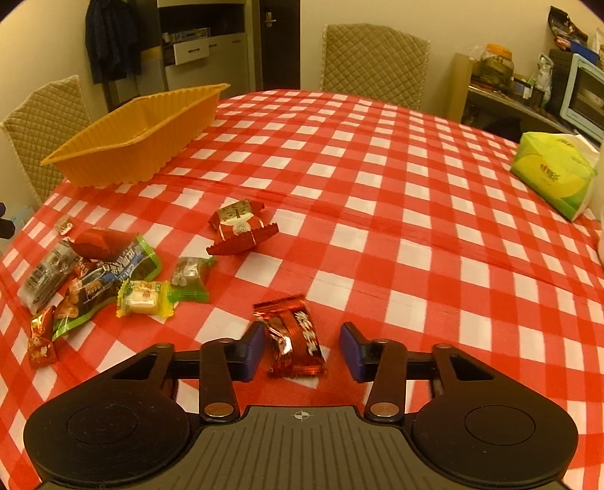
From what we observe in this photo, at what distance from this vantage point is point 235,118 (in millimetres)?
449

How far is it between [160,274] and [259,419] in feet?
0.611

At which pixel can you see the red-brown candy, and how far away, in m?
[294,337], 0.155 m

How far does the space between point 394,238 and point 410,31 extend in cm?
125.8

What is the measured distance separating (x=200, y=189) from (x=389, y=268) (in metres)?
0.206

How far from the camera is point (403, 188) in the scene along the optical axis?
29.0 centimetres

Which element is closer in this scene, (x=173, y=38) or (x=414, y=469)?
(x=414, y=469)

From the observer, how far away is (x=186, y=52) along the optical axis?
166.0 centimetres

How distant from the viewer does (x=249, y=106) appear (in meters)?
0.506

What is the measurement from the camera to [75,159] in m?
0.258

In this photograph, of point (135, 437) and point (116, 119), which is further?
point (116, 119)

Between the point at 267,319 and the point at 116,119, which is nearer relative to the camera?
the point at 267,319

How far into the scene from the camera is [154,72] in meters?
1.670

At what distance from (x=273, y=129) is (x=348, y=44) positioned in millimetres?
859

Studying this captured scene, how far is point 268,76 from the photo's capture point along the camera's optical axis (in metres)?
2.800

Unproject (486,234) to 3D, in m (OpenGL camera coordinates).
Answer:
(0.187, 0.027, -0.241)

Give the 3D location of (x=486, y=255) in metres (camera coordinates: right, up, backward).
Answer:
(0.170, 0.005, -0.220)

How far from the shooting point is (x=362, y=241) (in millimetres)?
231
